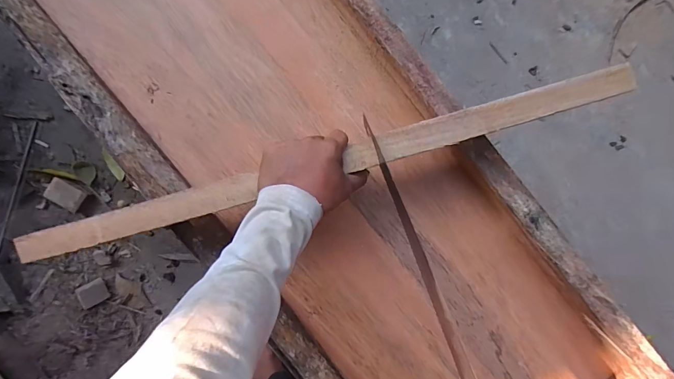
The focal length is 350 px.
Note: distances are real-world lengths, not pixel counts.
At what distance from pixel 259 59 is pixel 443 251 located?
40.4 cm

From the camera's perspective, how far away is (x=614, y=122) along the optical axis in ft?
3.44

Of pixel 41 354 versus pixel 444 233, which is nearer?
pixel 444 233

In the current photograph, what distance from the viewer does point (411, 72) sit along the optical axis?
475mm

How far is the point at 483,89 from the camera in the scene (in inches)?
40.61

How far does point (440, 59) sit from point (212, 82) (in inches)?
29.25

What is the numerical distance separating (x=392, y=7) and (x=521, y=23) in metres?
0.39

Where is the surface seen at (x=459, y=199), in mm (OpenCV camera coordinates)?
(189, 16, 534)

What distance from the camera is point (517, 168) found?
1.09 meters

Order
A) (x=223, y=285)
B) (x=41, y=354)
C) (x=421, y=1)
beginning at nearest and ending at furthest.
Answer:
(x=223, y=285)
(x=41, y=354)
(x=421, y=1)

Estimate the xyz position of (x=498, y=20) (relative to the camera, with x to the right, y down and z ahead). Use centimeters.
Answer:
(48.0, -50.1, 102.6)

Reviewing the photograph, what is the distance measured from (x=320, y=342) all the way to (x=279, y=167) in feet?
0.96

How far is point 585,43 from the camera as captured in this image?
3.465 feet

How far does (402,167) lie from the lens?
519 mm

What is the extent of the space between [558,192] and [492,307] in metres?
0.74

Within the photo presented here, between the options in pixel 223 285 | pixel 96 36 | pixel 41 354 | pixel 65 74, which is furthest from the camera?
pixel 41 354

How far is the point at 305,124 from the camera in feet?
1.73

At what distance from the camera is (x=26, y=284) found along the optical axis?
2.904 feet

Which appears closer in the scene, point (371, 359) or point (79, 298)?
point (371, 359)

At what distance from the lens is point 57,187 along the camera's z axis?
0.91m

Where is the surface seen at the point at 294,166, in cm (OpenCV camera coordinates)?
(-4.7, -2.5, 38.3)

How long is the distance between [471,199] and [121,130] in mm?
512
